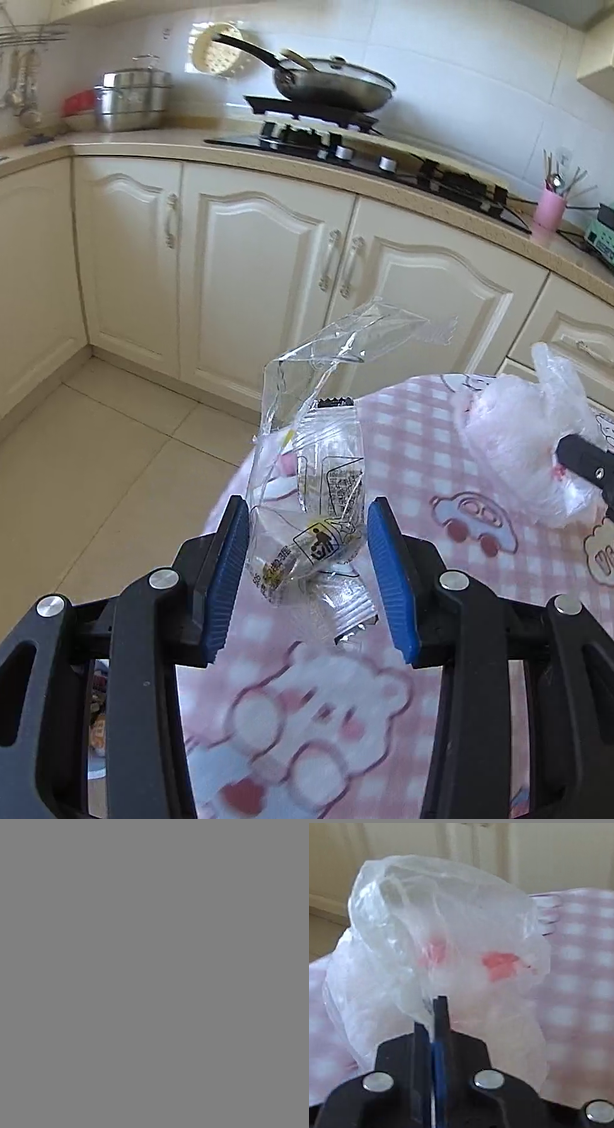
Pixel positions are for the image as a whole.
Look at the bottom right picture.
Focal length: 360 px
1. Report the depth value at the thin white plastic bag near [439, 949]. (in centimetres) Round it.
About 12 cm
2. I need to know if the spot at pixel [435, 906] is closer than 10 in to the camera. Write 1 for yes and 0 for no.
1
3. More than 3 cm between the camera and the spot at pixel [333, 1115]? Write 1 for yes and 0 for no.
1
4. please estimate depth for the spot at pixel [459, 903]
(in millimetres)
About 133 mm
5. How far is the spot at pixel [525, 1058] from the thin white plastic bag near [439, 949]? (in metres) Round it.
About 0.05 m
